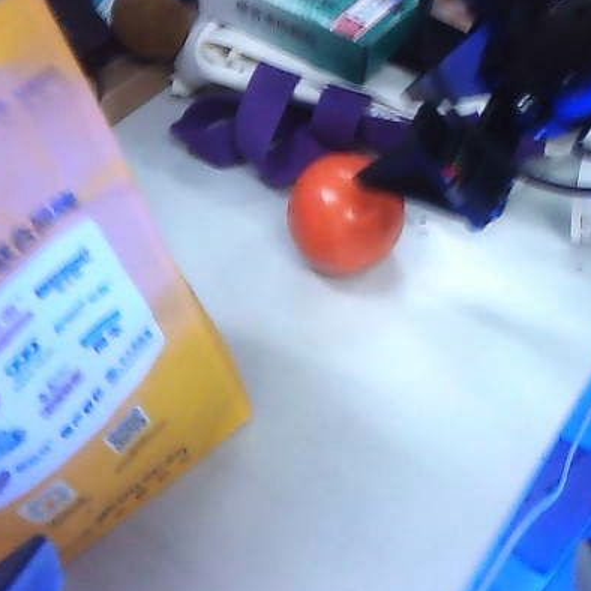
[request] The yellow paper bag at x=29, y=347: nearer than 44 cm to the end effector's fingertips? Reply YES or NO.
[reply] YES
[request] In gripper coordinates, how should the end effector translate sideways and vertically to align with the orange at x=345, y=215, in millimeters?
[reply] The alignment correction needed for the orange at x=345, y=215 in the gripper frame is 14 mm to the left and 91 mm down.
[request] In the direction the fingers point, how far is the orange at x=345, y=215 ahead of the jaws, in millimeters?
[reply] 318 mm more.
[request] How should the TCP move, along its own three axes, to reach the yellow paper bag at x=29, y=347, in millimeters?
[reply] Go 113 mm to the left, 57 mm down and 129 mm forward.
